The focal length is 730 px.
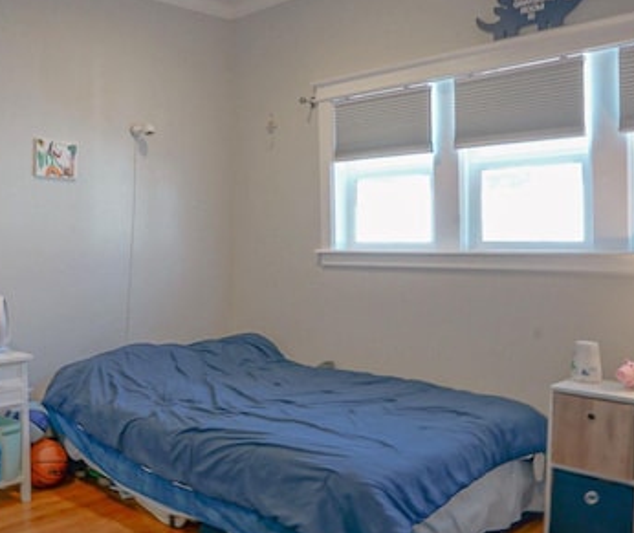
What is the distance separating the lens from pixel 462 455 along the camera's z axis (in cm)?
260

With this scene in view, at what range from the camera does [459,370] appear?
3.50 metres

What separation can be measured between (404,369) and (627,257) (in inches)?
49.0

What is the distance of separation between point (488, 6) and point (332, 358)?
197 cm

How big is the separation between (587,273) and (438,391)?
2.76 feet

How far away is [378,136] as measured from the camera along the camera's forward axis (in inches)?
150

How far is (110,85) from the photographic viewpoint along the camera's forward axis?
13.0 feet

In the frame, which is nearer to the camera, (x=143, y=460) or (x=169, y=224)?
(x=143, y=460)

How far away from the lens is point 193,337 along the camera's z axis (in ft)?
14.5

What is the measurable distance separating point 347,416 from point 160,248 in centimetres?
181

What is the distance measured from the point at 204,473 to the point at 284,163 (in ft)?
6.90

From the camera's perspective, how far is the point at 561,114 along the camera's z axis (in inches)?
123

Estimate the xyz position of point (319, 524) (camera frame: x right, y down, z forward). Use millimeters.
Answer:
(7, 814, 2319)

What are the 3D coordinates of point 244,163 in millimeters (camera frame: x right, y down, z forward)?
(-456, -644, 4546)

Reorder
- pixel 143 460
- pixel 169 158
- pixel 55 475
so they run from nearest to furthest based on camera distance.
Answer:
pixel 143 460
pixel 55 475
pixel 169 158

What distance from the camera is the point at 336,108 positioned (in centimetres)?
401

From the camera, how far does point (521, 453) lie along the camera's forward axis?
2.89m

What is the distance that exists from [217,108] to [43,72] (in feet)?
3.77

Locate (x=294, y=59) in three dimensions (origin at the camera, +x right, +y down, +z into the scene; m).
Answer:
(-0.14, -1.20, 4.21)

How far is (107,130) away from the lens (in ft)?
13.0

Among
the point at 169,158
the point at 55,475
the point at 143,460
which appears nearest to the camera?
the point at 143,460
